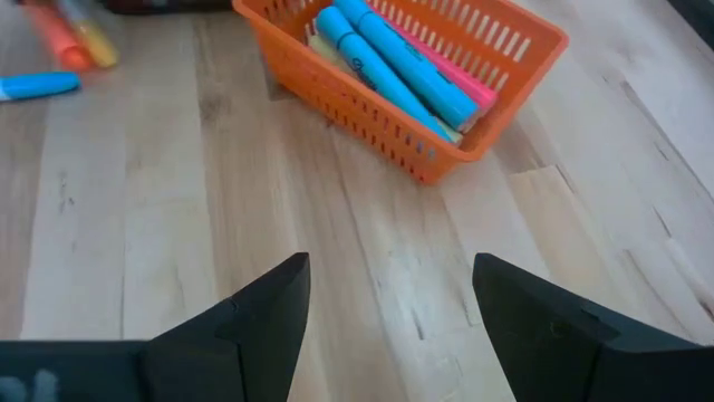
Input: In the camera image, if the gripper moves a little to the right, is it moving toward or away from the blue marker at (34, 85)?
Output: Away from.
Input: If the blue cap at (333, 26) were mistakenly moved to exactly where the blue marker at (34, 85) is, would it shift to the right or left?
Output: Left.
Input: With the camera turning rightward, would whatever is at the centre of the current view leave the shot earlier or later than the orange bin at (497, 40)?
Output: Earlier.
